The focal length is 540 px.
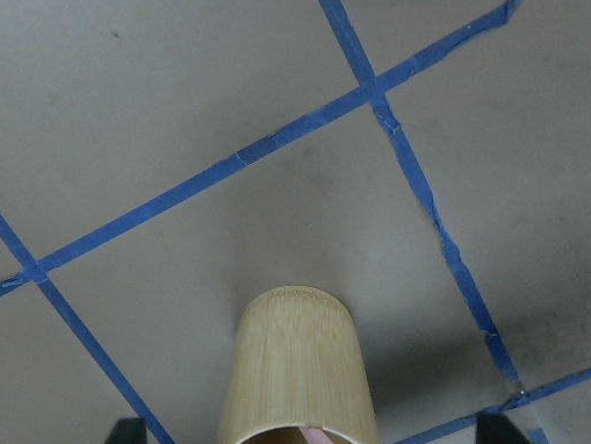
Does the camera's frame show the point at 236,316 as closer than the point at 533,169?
No

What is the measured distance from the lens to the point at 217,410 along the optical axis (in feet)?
1.233

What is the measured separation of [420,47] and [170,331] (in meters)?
0.233

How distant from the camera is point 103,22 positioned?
0.942ft

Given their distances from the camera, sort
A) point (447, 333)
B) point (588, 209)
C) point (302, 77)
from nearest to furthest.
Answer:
point (302, 77) → point (588, 209) → point (447, 333)

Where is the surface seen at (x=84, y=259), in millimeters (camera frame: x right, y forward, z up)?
(-134, 336, -24)

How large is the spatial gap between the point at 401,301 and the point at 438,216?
6.0 cm

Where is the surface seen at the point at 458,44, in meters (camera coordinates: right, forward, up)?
(0.087, 0.292, 0.095)

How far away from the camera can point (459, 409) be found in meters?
0.375

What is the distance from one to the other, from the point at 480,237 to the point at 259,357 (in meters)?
0.153

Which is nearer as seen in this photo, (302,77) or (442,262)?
(302,77)

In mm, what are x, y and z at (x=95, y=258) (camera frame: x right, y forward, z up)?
(-127, 335, -23)

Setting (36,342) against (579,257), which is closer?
(579,257)

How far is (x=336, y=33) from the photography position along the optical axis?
0.290 m

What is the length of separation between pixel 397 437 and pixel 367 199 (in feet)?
0.592

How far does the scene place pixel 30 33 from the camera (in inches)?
11.38

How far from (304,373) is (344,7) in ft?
0.621

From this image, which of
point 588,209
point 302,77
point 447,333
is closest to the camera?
point 302,77

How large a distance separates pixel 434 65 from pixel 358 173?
0.072 meters

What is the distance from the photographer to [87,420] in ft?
1.244

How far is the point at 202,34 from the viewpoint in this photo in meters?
0.290

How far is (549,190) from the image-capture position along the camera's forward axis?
320 millimetres

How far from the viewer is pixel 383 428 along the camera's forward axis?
38.0 cm
